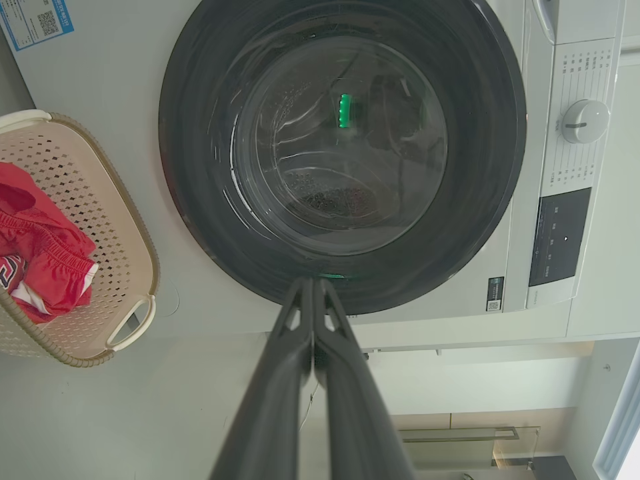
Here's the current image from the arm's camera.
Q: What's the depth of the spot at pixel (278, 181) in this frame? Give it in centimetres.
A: Estimated at 50.6 centimetres.
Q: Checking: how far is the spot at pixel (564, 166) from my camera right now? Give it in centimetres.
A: Around 43.9 centimetres.
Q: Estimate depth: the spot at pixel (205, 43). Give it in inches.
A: The spot at pixel (205, 43) sits about 15.9 inches away.
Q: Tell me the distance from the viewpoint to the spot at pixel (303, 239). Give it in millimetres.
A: I'd say 519 millimetres.
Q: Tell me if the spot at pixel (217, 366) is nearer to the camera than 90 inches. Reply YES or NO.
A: YES
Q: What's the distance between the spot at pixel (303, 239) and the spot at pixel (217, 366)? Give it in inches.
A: My estimate is 28.9 inches.
